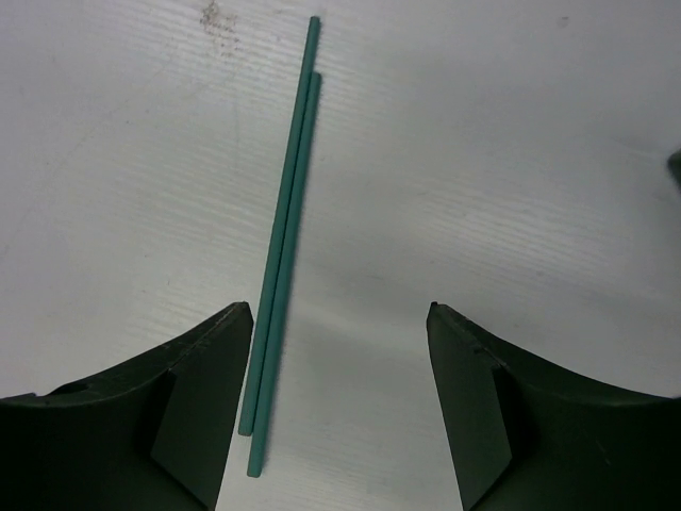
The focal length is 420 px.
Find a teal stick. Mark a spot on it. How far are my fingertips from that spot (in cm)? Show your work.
Where the fingertips would meet: at (336, 312), depth: about 14.9 cm
Teal stick: at (275, 340), depth: about 19.1 cm
Ahead = object depth - fingertip depth = 19.1 - 14.9 = 4.2 cm
Right of the fingertips: about -2.8 cm
Down from the fingertips: about 1.9 cm
Total distance = sqrt(ahead^2 + right^2 + down^2) = sqrt(4.2^2 + (-2.8)^2 + 1.9^2) = 5.4 cm
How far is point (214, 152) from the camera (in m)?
0.180
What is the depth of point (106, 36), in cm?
17.2
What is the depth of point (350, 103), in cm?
17.4
